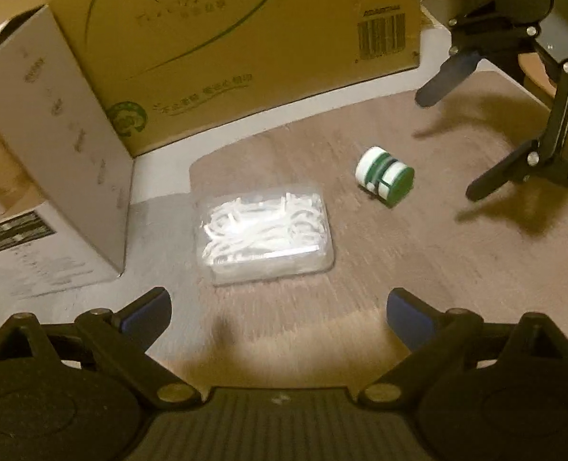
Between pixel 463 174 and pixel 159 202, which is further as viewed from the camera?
pixel 159 202

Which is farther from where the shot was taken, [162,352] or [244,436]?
[162,352]

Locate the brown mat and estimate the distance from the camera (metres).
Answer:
(456, 285), 0.205 metres

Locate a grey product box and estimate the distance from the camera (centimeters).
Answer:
(52, 152), 18.5 centimeters

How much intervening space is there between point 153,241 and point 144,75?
14.1 centimetres

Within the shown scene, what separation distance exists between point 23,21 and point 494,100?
40.7cm

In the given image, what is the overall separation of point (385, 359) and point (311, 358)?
0.140ft

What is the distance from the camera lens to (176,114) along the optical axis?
30.5 cm

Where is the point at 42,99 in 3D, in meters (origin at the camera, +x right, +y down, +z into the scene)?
(-0.155, -0.080, 0.177)

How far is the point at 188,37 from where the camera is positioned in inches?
9.85

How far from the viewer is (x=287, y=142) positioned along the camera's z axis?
0.300m

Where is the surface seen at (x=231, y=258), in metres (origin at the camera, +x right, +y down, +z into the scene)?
(-0.032, 0.017, 0.219)

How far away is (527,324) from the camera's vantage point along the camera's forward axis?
0.257 feet

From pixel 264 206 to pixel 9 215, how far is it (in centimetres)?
17.0

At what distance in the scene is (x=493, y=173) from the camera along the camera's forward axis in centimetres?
18.2

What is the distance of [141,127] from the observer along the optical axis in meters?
0.306

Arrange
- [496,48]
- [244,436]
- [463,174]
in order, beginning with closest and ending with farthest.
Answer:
[244,436] → [496,48] → [463,174]

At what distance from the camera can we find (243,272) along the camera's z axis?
0.723 ft

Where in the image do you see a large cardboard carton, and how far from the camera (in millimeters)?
[204, 14], 238 millimeters

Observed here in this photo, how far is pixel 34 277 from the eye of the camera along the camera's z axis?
228 mm
